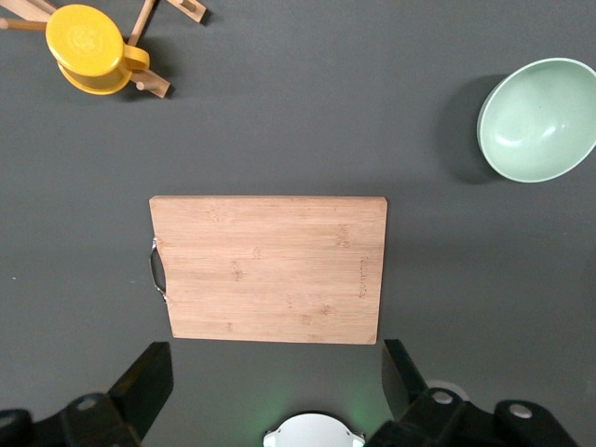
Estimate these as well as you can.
Euclidean distance to the wooden cutting board seen at <262, 269> from fingertips = 37 centimeters
required lateral move for the green bowl seen at <536, 120> = Right
wrist-cam vertical offset from the gripper axis to the green bowl seen at <536, 120> = Up by 17 centimeters
the green bowl seen at <536, 120> along-axis offset from the jaw tips = 29 centimeters
